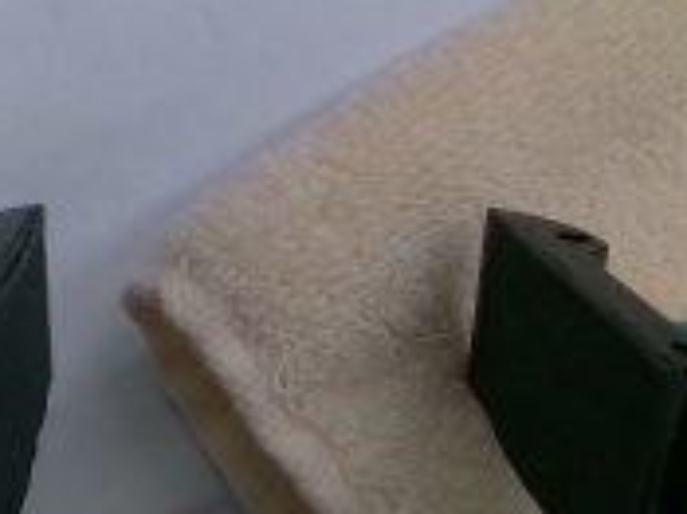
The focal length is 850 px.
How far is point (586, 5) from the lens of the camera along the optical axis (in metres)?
0.142

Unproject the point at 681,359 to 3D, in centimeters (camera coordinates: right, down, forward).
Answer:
(2.6, 0.8, 7.3)

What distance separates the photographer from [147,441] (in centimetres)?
10.5

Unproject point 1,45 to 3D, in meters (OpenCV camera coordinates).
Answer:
(-0.051, -0.032, 0.120)

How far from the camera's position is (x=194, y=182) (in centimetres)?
12.0

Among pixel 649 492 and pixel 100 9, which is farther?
pixel 100 9

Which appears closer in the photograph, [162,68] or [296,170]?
[296,170]

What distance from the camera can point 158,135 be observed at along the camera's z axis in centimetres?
12.1

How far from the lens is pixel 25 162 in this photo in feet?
0.373

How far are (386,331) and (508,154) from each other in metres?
0.032

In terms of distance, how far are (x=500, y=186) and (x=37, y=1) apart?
7.4cm

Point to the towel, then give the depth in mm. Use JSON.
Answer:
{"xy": [606, 154], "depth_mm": 122}

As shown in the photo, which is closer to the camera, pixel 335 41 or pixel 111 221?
pixel 111 221

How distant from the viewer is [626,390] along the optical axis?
7.7cm

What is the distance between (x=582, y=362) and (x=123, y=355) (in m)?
0.055

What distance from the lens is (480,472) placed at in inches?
3.78

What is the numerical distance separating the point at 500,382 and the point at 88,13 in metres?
0.081

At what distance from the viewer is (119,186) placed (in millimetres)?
117
